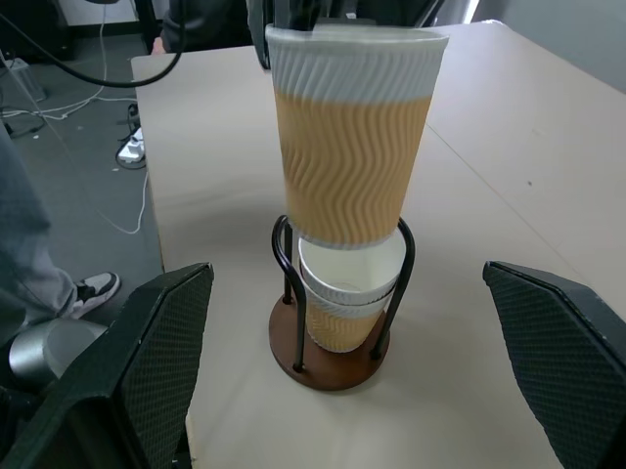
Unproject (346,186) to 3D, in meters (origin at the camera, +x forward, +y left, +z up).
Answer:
(0.166, -0.017, 0.021)

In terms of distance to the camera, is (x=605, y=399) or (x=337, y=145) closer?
(x=605, y=399)

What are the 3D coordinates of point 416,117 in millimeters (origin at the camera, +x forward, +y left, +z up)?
(156, -44, 47)

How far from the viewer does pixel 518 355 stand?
88 millimetres

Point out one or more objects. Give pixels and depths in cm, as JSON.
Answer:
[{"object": "paper cups", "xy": [342, 298], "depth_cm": 23.9}]

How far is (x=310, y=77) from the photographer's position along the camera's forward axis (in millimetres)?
141

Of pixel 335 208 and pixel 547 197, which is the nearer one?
pixel 335 208

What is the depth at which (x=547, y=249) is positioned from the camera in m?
0.412

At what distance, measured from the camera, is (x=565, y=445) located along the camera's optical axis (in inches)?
2.79

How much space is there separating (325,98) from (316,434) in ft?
0.789

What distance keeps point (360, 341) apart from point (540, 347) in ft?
0.765

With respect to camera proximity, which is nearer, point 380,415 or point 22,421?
point 380,415

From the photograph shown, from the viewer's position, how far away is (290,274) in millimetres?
228

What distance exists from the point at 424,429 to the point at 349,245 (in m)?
0.184

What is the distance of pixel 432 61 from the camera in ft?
0.470

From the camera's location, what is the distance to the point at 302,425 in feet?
0.934

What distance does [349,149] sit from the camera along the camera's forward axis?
0.508 ft

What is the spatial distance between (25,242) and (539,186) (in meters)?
0.936
